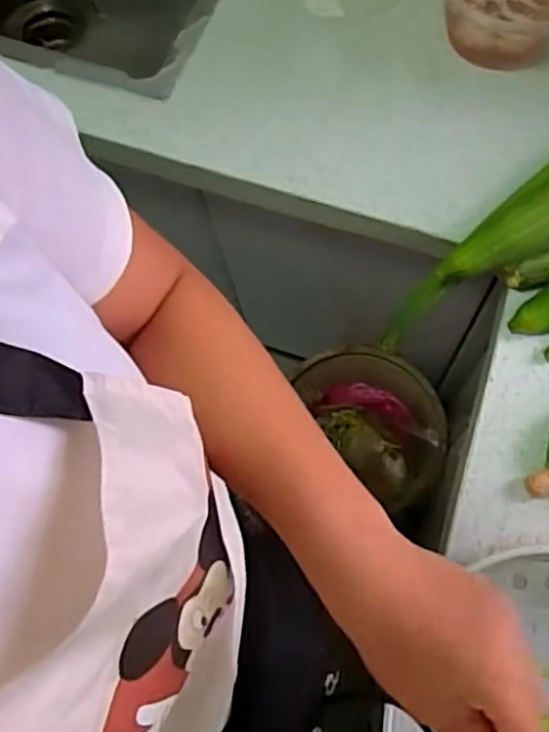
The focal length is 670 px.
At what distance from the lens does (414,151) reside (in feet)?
2.32

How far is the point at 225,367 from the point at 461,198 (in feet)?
1.36

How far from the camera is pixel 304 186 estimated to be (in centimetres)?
69.6

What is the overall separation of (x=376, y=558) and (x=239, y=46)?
670 millimetres

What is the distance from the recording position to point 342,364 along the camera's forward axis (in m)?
1.17

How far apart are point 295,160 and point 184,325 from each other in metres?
0.39

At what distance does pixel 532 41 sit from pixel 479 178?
0.17 meters

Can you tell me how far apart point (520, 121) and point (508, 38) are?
8.8 cm

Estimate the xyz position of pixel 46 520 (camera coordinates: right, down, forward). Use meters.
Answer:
(-0.079, 0.054, 0.264)

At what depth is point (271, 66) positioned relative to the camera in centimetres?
77.4

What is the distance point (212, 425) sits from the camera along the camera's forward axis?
36.9 cm

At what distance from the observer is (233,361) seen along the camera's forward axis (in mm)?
383

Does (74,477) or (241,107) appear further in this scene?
(241,107)

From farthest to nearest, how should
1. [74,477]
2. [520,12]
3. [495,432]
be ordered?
[520,12]
[495,432]
[74,477]

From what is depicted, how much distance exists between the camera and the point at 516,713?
28.8 cm

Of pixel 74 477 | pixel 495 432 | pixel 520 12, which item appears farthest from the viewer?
pixel 520 12

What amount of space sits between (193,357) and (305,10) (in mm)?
624

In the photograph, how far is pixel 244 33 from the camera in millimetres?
797

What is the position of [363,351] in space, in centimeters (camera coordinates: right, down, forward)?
(15.8, -3.0, 113.0)

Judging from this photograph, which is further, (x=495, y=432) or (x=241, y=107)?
(x=241, y=107)

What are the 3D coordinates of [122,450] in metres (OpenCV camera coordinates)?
(-0.055, 0.030, 0.271)

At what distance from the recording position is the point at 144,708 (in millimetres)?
329
